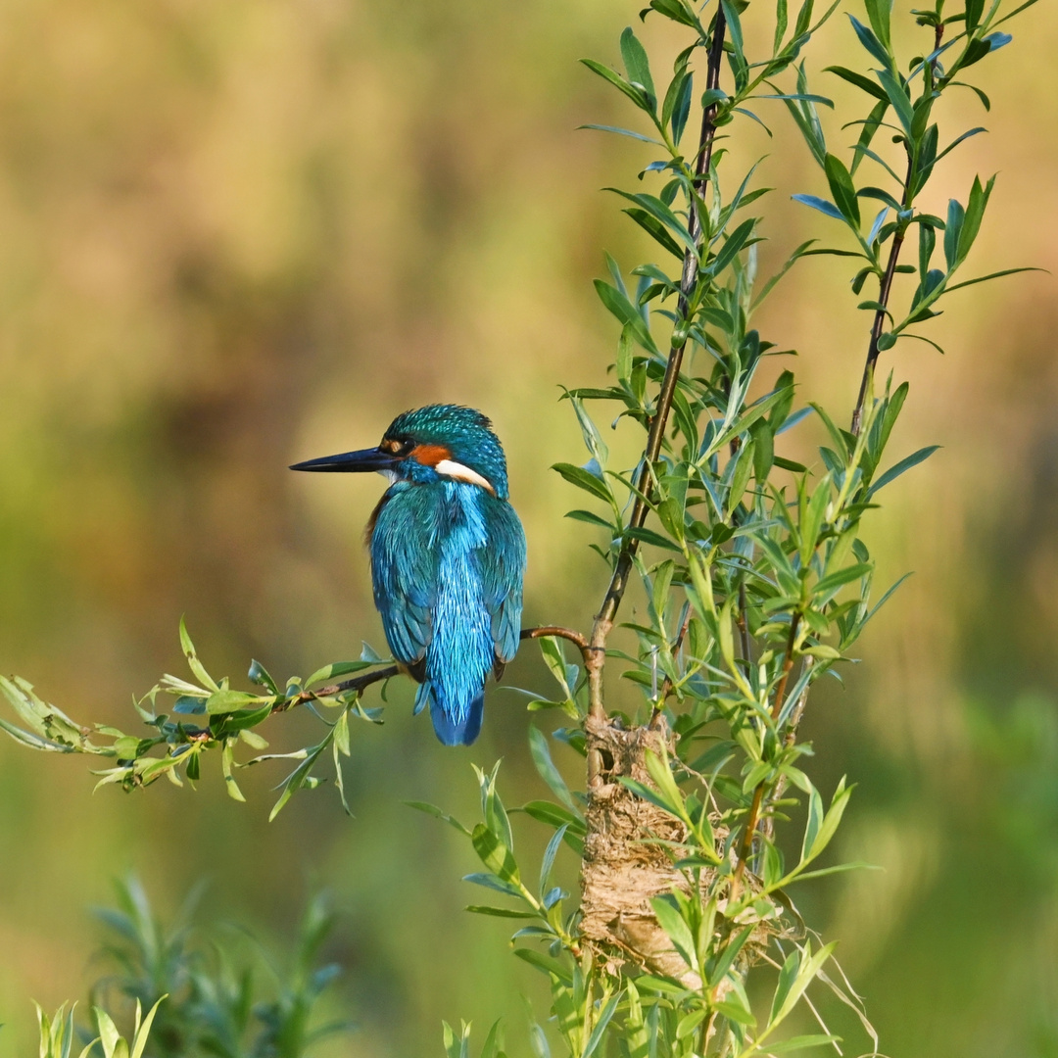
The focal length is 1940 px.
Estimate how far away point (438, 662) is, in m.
1.150
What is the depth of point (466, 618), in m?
1.160
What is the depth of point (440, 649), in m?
1.154
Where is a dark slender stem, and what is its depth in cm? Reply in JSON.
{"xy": [890, 271], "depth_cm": 68.8}
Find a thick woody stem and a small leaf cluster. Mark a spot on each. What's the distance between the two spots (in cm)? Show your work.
Thick woody stem: pixel (664, 394), depth ~ 72.0 cm
Small leaf cluster: pixel (209, 723), depth ~ 77.6 cm
Gap across the image ~ 21.2 cm
Depth gap = 77.6 - 72.0 = 5.6 cm
Total distance = sqrt(gap across the image**2 + depth gap**2) = sqrt(21.2**2 + 5.6**2) = 21.9 cm
